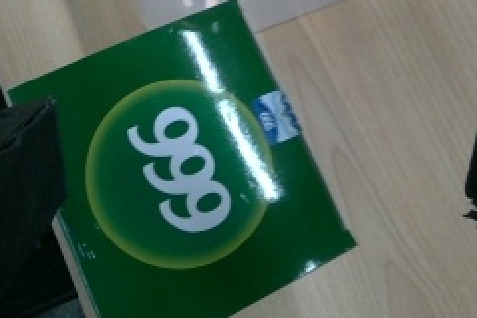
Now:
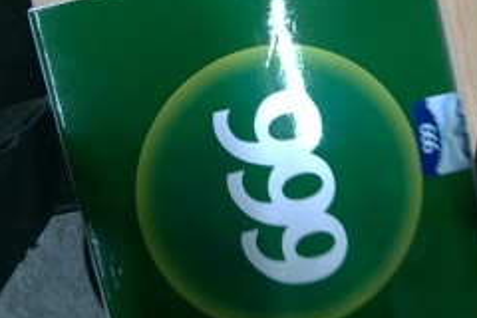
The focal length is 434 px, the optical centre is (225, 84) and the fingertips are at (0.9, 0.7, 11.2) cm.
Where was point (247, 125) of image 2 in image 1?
[150, 133]
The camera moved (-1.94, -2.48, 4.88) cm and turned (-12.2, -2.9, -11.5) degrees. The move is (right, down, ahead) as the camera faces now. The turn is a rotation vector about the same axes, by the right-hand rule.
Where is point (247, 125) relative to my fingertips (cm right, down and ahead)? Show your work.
In image 1: (150, 133)
Lens distortion: small
Corrected for the turn = (150, 133) rotated by (12.2, 2.9, 11.5) degrees = (173, 27)
Shift in y = 27 - 125 = -98 px
Pixels from centre = 27 - 84 = -57 px
Depth = (focal length * move down - pixels from centre * move ahead) / shift = (434 * (-2.48) - (-57) * 4.88) / (-98) = (-1076.32 - (-278.16)) / (-98) = -798.16 / (-98) = 8.1 cm
Right of the camera = (x - centre x) * depth / focal length = (247 - 225) * 8.1 / 434 = 0.4 cm
Down from the camera = (y - centre y) * depth / focal length = (125 - 84) * 8.1 / 434 = 0.8 cm
From the fingertips = (right, down, depth) - fingertips = (0.4, 0.8, 8.1) - (0.9, 0.7, 11.2) = (-0.5, 0.1, -3.1) cm
If I closed now, would that point be between the fingertips? maybe
